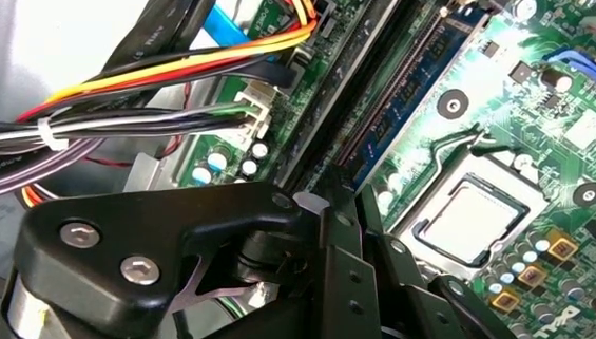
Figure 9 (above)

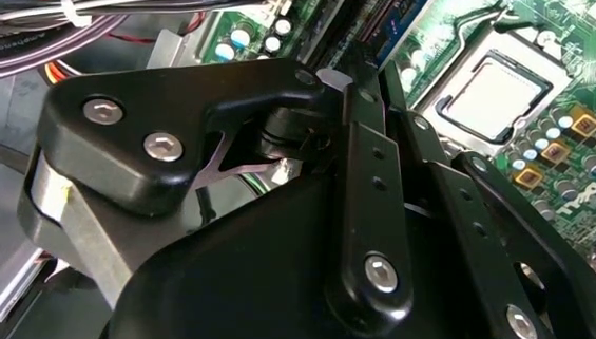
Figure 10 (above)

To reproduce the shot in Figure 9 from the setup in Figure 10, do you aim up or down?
up

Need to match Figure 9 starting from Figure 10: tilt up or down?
up

